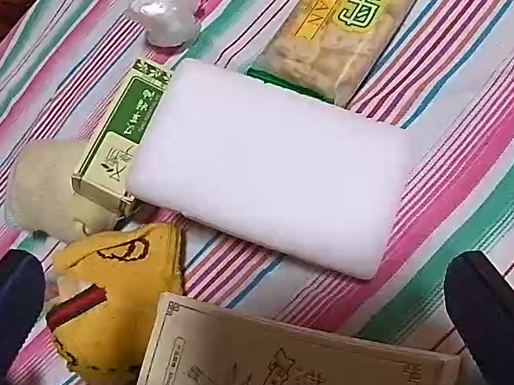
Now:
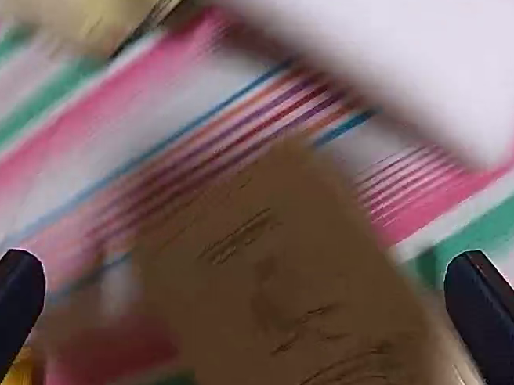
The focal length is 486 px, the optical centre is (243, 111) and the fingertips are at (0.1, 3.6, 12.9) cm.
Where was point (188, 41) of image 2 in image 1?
[156, 226]
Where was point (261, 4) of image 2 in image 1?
[179, 205]
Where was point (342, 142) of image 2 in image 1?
[270, 279]
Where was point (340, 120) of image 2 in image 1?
[264, 263]
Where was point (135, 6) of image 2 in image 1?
[108, 210]
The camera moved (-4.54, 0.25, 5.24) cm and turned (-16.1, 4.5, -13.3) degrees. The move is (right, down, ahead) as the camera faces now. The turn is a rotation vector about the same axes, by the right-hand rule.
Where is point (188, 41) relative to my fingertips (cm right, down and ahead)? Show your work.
Match in image 1: (156, 226)
Lens distortion: small
Without the rotation = (156, 226) rotated by (16.1, -4.5, 13.3) degrees = (110, 62)
Disparity in x = 110 - 188 = -78 px
Pixels from centre = 110 - 243 = -133 px
Depth = (focal length * move right - pixels from centre * move ahead) / disparity = (486 * (-4.54) - (-133) * 5.24) / (-78) = (-2206.44 - (-696.92)) / (-78) = -1509.52 / (-78) = 19.4 cm
Right of the camera = (x - centre x) * depth / focal length = (188 - 243) * 19.4 / 486 = -2.2 cm
Down from the camera = (y - centre y) * depth / focal length = (41 - 111) * 19.4 / 486 = -2.8 cm
Offset = (right, down, depth) - fingertips = (-2.2, -2.8, 19.4) - (0.1, 3.6, 12.9) = (-2.3, -6.4, 6.5) cm
If I closed now, would that point be between the fingertips? no
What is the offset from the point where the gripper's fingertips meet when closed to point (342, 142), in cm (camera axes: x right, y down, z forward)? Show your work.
Match in image 1: (270, 279)
Lens distortion: small
Without the rotation = (270, 279) rotated by (16.1, -4.5, 13.3) degrees = (210, 135)
Disparity in x = 210 - 342 = -132 px
Pixels from centre = 210 - 243 = -33 px
Depth = (focal length * move right - pixels from centre * move ahead) / disparity = (486 * (-4.54) - (-33) * 5.24) / (-132) = (-2206.44 - (-172.92)) / (-132) = -2033.52 / (-132) = 15.4 cm
Right of the camera = (x - centre x) * depth / focal length = (342 - 243) * 15.4 / 486 = 3.1 cm
Down from the camera = (y - centre y) * depth / focal length = (142 - 111) * 15.4 / 486 = 1.0 cm
Offset = (right, down, depth) - fingertips = (3.1, 1.0, 15.4) - (0.1, 3.6, 12.9) = (3.0, -2.6, 2.5) cm
If I closed now, would that point be between the fingertips? no
